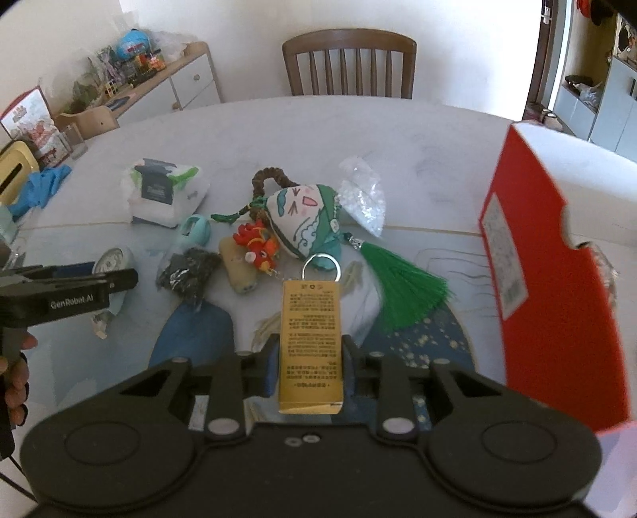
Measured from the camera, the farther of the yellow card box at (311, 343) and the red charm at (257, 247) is the red charm.
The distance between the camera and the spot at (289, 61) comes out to 0.836 m.
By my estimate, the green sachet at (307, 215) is 0.222 m from the camera.
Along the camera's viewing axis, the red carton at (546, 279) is 0.137 m out.
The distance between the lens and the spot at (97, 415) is 0.049 m.
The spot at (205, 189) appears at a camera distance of 0.305 m.
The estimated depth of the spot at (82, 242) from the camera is 0.311 m.
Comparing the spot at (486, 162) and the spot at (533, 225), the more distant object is the spot at (486, 162).
